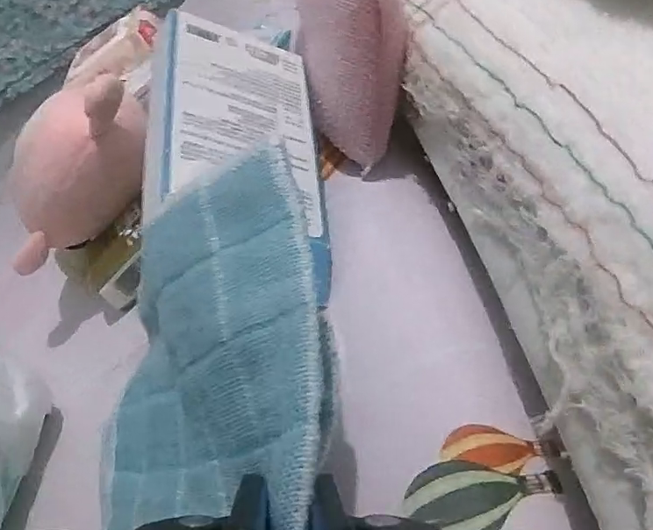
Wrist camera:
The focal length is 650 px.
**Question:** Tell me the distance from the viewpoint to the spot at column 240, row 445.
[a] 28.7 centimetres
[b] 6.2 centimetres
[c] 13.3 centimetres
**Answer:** [c]

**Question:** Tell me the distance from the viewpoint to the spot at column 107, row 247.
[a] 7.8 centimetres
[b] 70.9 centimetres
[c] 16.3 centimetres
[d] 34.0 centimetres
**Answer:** [d]

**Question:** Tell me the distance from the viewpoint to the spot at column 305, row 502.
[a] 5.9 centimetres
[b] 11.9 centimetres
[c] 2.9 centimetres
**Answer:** [b]

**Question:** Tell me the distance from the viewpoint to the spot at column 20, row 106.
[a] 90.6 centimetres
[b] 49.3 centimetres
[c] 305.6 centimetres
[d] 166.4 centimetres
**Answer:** [d]

